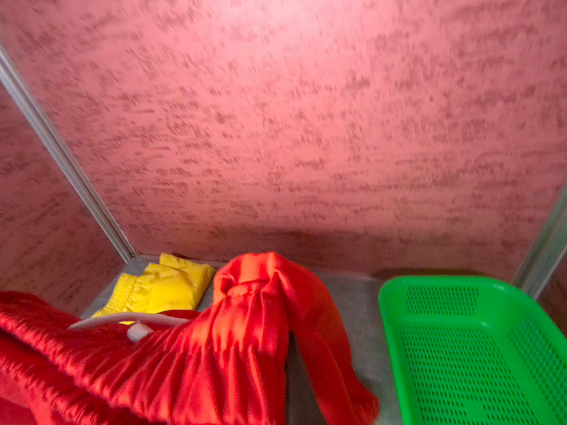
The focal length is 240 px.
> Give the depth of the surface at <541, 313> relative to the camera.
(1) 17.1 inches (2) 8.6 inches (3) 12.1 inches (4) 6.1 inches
1
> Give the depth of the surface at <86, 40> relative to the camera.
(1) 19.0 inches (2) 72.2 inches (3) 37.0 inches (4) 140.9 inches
1
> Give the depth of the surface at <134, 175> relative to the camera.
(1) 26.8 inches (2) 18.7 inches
1
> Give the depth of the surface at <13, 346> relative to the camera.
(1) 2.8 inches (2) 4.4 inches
2
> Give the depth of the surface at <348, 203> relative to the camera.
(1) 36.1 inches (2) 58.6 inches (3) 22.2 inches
3
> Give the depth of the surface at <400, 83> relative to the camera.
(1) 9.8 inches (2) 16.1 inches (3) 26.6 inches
2
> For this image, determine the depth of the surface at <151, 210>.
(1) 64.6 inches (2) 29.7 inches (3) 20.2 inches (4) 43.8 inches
2
